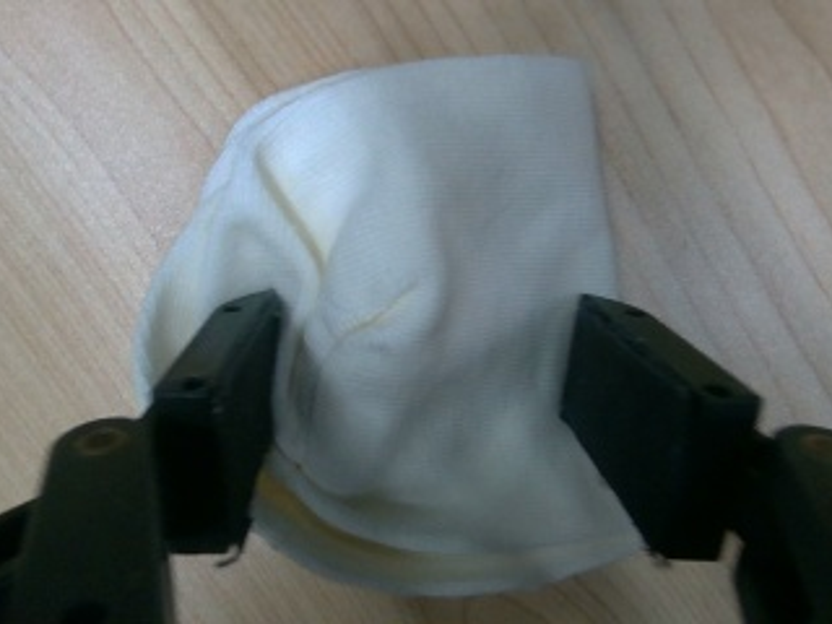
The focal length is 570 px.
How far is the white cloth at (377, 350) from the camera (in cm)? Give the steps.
True size: about 8.4 cm
Edge pixels: (352, 73), (399, 591)
Size in pixels = sqrt((399 - 352)^2 + (591 - 73)^2) = 520 px
Depth = focal length * true size / size in pixels = 570 * 8.4 / 520 = 9.2 cm
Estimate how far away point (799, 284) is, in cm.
11.2
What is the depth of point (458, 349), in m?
0.088
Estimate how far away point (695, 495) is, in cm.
6.8
